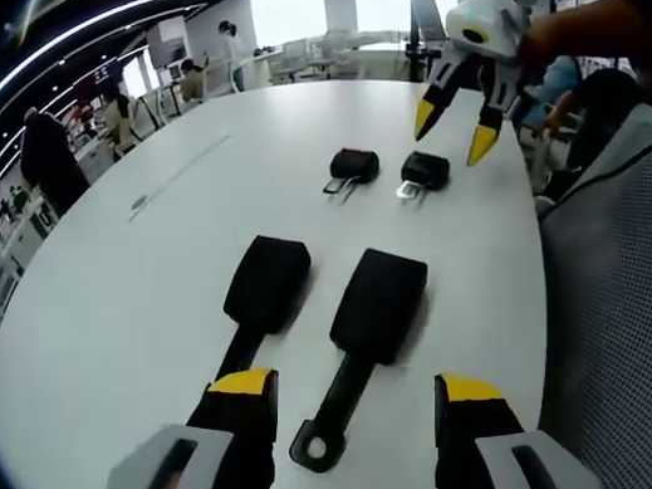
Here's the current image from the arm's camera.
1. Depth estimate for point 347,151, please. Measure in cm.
32 cm
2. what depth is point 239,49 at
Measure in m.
2.91 m
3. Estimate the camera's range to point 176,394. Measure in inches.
7 in
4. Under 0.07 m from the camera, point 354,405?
No
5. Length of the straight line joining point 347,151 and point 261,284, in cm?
20 cm
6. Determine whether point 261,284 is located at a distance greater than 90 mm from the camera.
Yes
